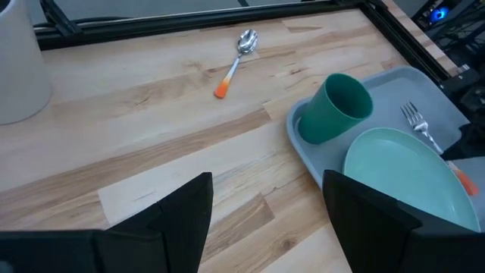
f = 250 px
[INFO] the plate-the cup at (329, 120) closer to camera: the cup
[INFO] length of the cup at (329, 120): 11.3 centimeters
[INFO] the cup at (329, 120) measured width: 7.0 centimeters
[INFO] 3D distance between the cup at (329, 120) and the plate at (391, 163): 19.2 centimeters
